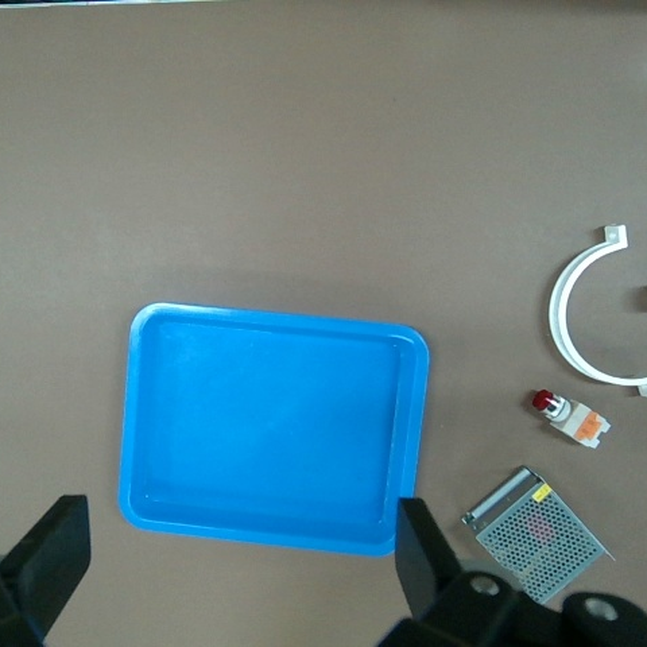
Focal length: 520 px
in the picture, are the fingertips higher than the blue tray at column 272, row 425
no
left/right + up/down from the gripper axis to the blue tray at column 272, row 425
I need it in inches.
right 0.3 in, down 3.5 in
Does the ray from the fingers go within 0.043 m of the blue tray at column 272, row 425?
no
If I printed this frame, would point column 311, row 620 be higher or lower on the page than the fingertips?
lower
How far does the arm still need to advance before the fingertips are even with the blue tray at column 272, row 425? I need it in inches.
around 17.4 in
